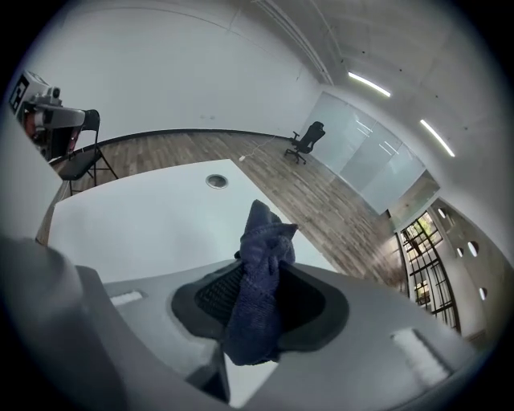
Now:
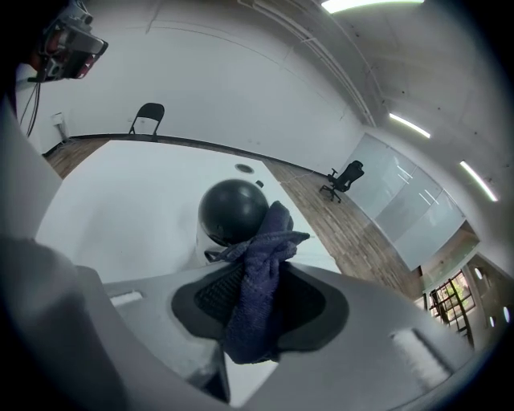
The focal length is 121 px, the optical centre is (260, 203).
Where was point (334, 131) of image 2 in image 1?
[291, 92]
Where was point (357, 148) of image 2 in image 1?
[316, 106]
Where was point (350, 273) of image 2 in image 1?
[326, 228]
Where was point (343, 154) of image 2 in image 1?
[302, 115]
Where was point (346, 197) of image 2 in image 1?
[310, 156]
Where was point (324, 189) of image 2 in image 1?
[289, 153]
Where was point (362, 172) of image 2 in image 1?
[323, 132]
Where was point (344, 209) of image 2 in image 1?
[310, 170]
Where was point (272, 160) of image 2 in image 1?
[231, 132]
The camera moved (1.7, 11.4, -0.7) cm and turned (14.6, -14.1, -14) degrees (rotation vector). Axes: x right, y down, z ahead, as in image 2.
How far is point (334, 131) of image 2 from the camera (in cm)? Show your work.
In image 1: (291, 92)
Lens distortion: too large to triangulate
Depth by eye ≈ 292.4 cm
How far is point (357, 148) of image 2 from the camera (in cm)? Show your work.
In image 1: (316, 106)
Lens distortion: too large to triangulate
Depth by eye ≈ 334.4 cm
